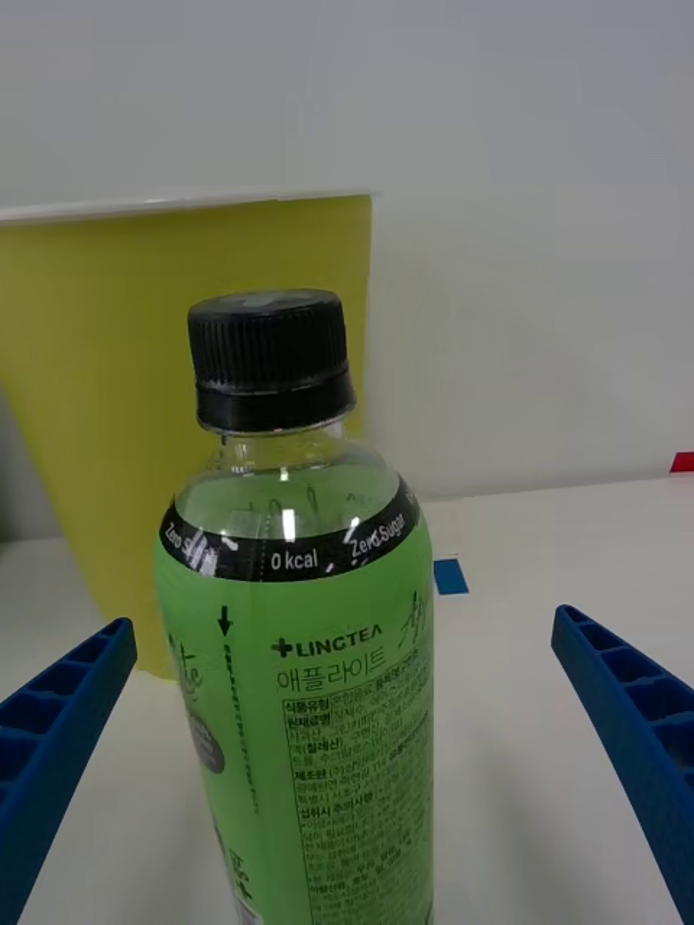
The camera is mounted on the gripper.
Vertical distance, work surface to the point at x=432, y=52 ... 31 centimeters
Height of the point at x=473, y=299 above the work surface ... 16 centimeters
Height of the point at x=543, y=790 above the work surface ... 0 centimeters
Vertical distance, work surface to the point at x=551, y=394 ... 8 centimeters
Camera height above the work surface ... 22 centimeters
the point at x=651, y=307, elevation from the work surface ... 14 centimeters
